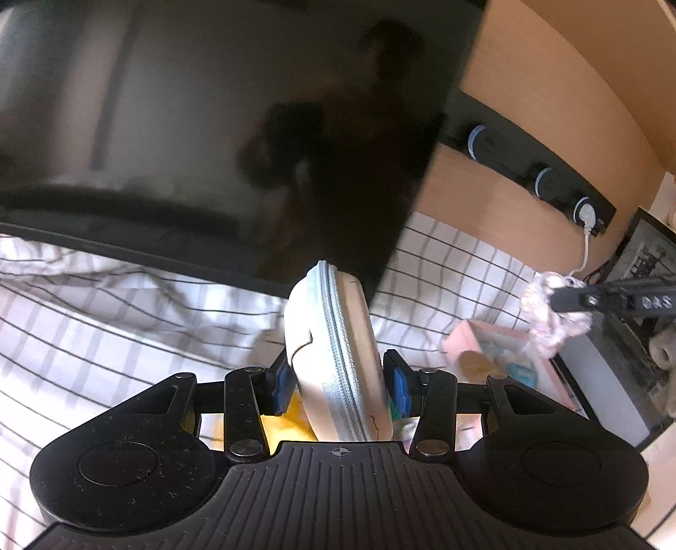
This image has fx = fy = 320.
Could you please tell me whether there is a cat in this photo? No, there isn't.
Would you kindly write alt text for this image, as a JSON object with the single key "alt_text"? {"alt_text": "Black gripper holding a beige zipped pouch over a checked sheet, in front of a dark screen"}
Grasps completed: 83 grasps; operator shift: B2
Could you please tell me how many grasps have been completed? 83 grasps have been completed.
Depth-wise, which is further back, the black socket strip at (x=537, y=169) or the round beige zip pouch at (x=334, y=351)? the black socket strip
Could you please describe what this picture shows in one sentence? A black gripper holds a beige pouch with a pale blue zip above a white checked sheet, with a large dark screen behind it and a black socket strip on a wooden panel.
